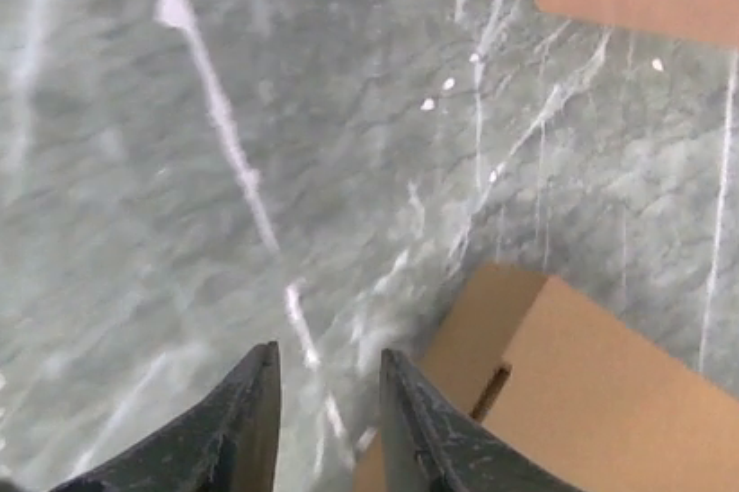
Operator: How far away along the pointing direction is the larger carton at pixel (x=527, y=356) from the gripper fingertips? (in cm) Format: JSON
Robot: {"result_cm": 3.5}
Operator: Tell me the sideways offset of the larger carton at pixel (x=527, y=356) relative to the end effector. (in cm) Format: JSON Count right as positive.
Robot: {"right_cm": 5.5}
